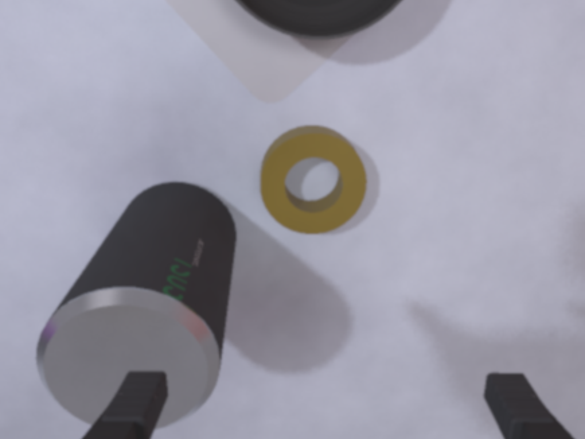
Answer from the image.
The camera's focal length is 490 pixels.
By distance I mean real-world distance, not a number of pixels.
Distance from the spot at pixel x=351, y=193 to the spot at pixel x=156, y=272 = 12.3 centimeters
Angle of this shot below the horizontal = 66 degrees
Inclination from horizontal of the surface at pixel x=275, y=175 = 0 degrees
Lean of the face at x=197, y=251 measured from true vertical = 0 degrees
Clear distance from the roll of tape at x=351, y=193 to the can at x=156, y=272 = 2.2 centimeters
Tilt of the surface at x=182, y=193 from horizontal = 90 degrees
